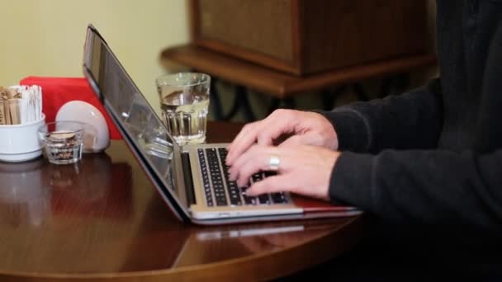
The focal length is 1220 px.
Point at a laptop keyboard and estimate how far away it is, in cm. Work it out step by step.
Position in the image: (227, 187)
Endpoints: (199, 162), (287, 203)
Size in the image = √((287 - 199)² + (203 - 162)²) = 97 px
Physical size ≈ 11.3 cm
Depth = focal length · physical size / size in the image = 1220 · 11.3 / 97 = 142.1 cm
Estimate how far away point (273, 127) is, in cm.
147.2
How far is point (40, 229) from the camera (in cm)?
135.9
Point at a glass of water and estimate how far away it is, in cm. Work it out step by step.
Position in the image: (185, 105)
Endpoints: (180, 72), (190, 143)
Size in the image = √((190 - 180)² + (143 - 72)²) = 72 px
Physical size ≈ 9.8 cm
Depth = focal length · physical size / size in the image = 1220 · 9.8 / 72 = 166.1 cm
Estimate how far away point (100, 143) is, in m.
1.612
